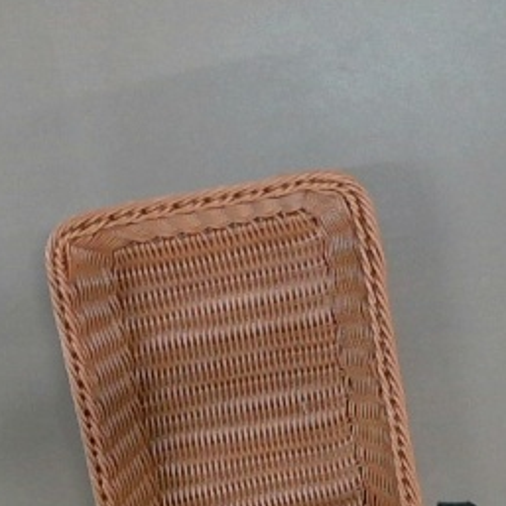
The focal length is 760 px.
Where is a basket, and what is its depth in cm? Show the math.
Position in the image: (225, 325)
Opposite edges: (82, 435), (398, 379)
Apparent span = sqrt((398 - 82)^2 + (435 - 379)^2) = 321 px
Actual span ≈ 24.3 cm
Distance = focal length * actual span / apparent span = 760 * 24.3 / 321 = 57.5 cm
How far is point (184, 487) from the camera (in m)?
0.64
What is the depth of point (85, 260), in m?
0.59
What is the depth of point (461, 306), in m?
0.62
